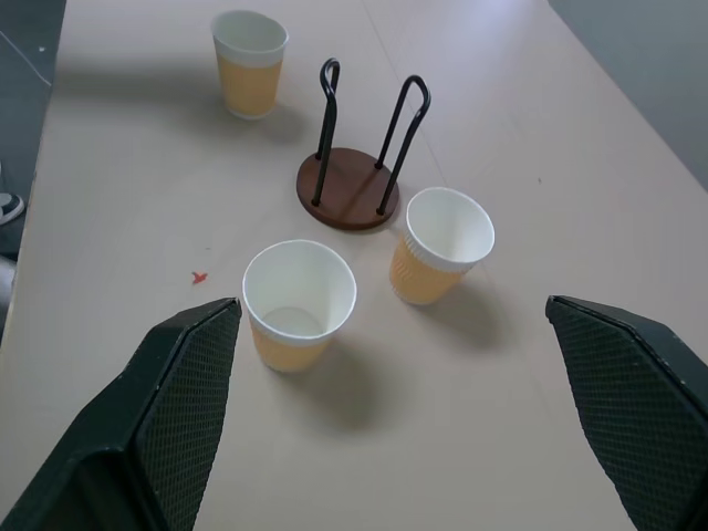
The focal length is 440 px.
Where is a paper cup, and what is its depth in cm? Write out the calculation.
Position in the image: (448, 235)
Edges: (391, 282), (475, 201)
Size in pixels = √((475 − 391)² + (282 − 201)²) = 117 px
True size ≈ 9.8 cm
Distance from the camera = focal length × true size ÷ size in pixels = 440 × 9.8 ÷ 117 = 36.9 cm
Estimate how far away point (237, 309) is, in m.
0.10
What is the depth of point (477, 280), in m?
0.42
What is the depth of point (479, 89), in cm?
60.8
